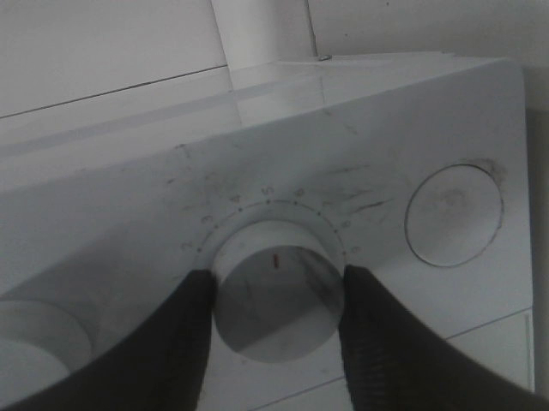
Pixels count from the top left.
Could you tell me the width of the round button at (452, 214)? That'd be about 3.6cm.
What's the range from the camera to the round button at (452, 214)? About 14.5cm.
What's the range from the camera to the round white dial at (275, 275)? The depth is 11.4cm.
